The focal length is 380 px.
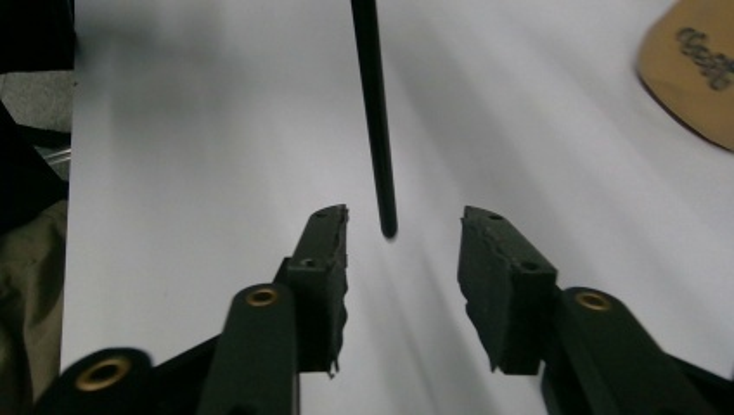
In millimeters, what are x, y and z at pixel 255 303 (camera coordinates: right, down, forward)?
(-19, 17, 66)

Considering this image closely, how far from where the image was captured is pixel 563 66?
0.205m

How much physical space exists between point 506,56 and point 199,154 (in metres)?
0.176

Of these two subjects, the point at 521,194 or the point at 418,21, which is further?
the point at 418,21

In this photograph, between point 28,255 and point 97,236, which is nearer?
point 97,236

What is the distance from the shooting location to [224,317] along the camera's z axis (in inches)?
6.01

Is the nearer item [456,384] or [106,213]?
[456,384]

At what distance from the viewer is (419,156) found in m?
0.184

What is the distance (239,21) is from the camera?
24.4 centimetres

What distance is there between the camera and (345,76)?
21.4cm

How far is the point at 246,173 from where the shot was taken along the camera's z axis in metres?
0.187

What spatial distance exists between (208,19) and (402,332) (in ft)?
0.766

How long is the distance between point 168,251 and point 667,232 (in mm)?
215

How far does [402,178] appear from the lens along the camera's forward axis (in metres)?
0.179

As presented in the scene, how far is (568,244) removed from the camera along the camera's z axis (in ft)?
0.513

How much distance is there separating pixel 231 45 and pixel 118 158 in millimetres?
95

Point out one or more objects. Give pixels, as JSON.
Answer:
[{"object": "thin black rod", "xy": [373, 111]}]

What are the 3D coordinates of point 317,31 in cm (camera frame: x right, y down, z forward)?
(-3.0, -11.0, 23.5)
